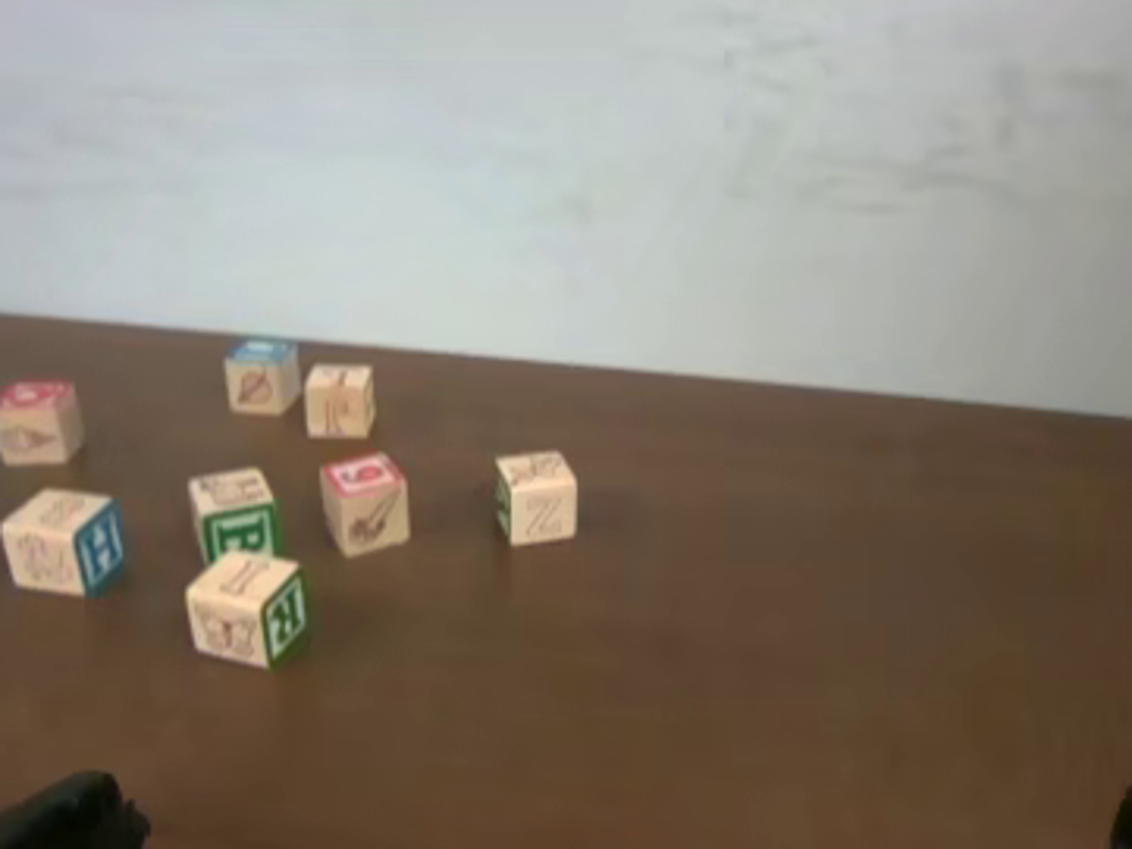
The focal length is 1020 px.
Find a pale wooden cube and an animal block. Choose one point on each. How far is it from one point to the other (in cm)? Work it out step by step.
Pale wooden cube: at (362, 487), depth ≈ 43.3 cm
Animal block: at (64, 534), depth ≈ 39.1 cm
Gap across the image ≈ 10.7 cm
Depth gap = 43.3 - 39.1 = 4.2 cm
Distance = √(gap across the image² + depth gap²) = √(10.7² + 4.2²) = 11.5 cm
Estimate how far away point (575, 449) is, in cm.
54.1
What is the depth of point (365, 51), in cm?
56.1
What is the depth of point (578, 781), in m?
0.335
